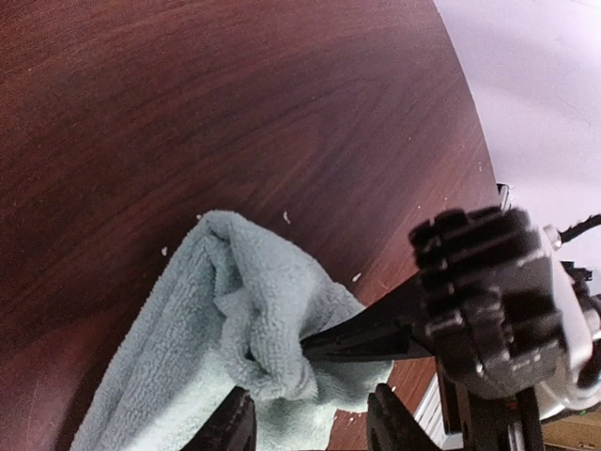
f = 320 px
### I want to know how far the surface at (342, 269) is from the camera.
~0.195 m

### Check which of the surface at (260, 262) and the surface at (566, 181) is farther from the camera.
the surface at (566, 181)

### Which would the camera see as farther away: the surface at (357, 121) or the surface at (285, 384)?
the surface at (357, 121)

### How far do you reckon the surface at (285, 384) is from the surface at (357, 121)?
~0.170 m

